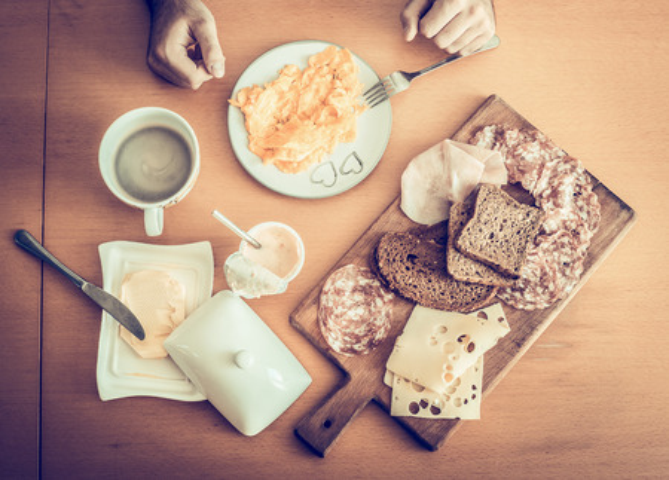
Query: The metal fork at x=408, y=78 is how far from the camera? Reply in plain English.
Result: From the viewpoint of this photo, the metal fork at x=408, y=78 is 83.8 centimetres away.
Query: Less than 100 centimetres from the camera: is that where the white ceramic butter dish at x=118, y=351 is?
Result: yes
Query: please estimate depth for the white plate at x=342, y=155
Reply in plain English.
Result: The distance between the lens and the white plate at x=342, y=155 is 82.3 centimetres.
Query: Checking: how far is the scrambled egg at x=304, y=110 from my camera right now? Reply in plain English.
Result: The scrambled egg at x=304, y=110 appears at a camera distance of 82.4 centimetres.
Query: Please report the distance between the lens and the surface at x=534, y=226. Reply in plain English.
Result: The surface at x=534, y=226 lies at roughly 81.8 centimetres from the camera.
